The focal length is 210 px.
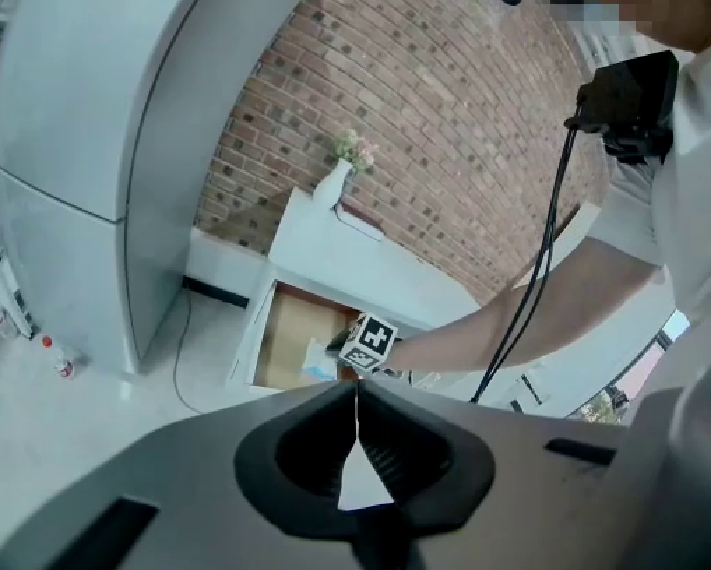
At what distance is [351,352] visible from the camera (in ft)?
1.183

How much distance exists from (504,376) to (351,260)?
5.394ft

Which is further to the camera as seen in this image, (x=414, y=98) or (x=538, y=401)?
(x=538, y=401)

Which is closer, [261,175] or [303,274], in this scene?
[303,274]

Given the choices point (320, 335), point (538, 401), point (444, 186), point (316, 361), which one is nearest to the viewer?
point (316, 361)

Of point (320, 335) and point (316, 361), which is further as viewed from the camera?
point (320, 335)

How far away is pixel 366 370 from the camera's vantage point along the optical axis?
39.1cm

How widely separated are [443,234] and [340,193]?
2.325ft

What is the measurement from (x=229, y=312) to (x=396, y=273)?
0.961m

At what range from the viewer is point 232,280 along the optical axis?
1078 mm

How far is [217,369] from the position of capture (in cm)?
85.2

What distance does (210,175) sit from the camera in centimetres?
76.2

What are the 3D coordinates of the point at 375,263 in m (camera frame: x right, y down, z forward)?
(0.071, -0.078, 0.752)

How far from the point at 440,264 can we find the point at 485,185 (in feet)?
1.917

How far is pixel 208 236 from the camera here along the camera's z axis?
0.922m

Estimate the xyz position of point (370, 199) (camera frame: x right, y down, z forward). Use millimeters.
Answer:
(75, -428, 994)

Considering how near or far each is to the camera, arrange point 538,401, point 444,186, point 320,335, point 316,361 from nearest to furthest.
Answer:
point 316,361 < point 320,335 < point 444,186 < point 538,401

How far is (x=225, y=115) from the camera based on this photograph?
21.77 inches

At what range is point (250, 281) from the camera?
110.9cm

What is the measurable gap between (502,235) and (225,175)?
1.721m

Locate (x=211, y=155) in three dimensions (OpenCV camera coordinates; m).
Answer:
(-0.564, -0.497, 0.647)

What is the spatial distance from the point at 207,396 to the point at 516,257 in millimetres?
2213

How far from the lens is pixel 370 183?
94.5cm
